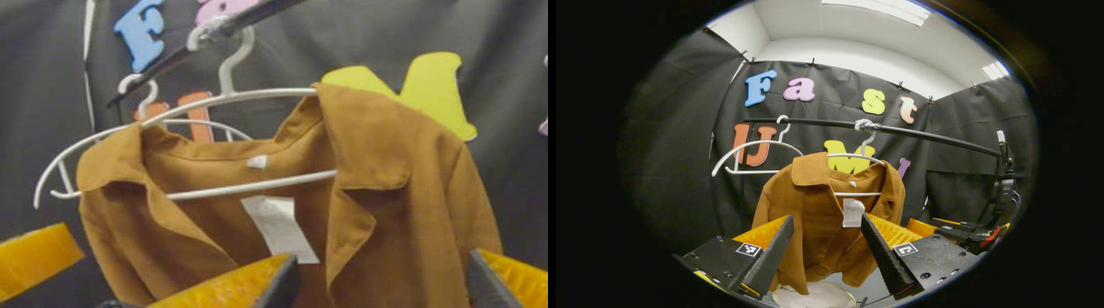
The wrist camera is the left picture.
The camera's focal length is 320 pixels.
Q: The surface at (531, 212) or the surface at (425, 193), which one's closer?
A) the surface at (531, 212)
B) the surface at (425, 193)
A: B
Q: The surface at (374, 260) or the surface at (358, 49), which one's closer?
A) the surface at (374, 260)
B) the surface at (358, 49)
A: A
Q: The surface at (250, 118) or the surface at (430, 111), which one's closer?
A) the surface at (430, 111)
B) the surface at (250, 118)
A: A
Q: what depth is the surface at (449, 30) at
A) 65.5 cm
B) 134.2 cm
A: A
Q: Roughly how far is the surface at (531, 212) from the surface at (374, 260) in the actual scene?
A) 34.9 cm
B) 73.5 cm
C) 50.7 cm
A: B
